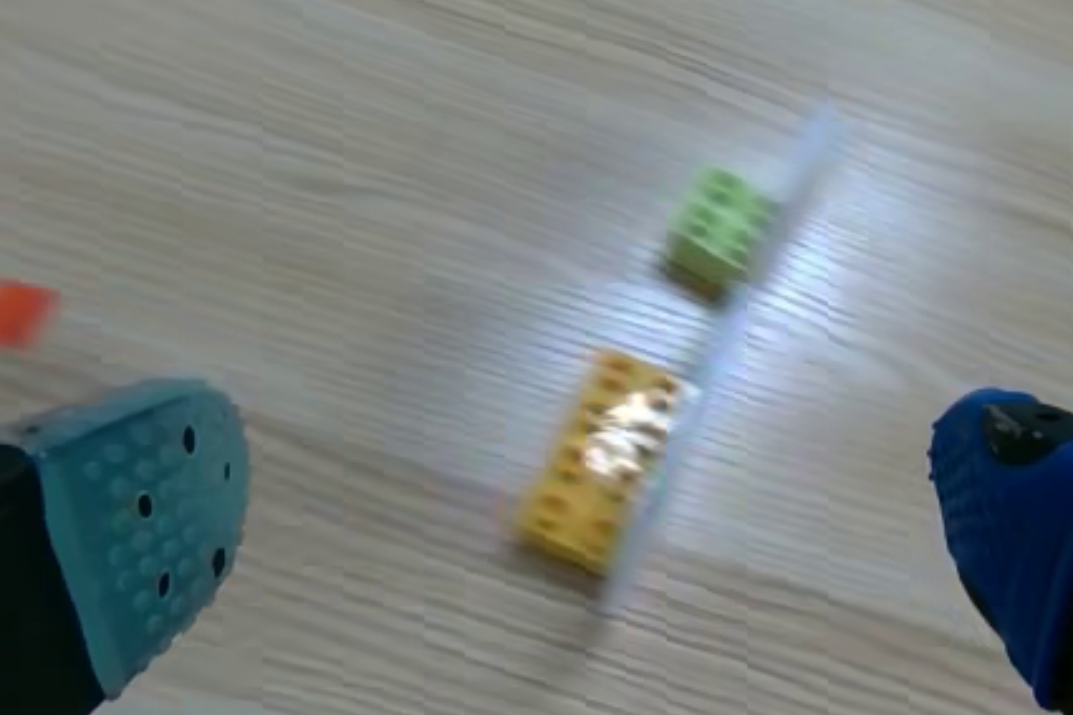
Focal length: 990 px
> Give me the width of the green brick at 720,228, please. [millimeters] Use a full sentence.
A gripper closing on the green brick at 720,228 needs an opening of about 29 millimeters.
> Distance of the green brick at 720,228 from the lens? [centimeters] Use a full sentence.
The distance between the lens and the green brick at 720,228 is 34.6 centimeters.
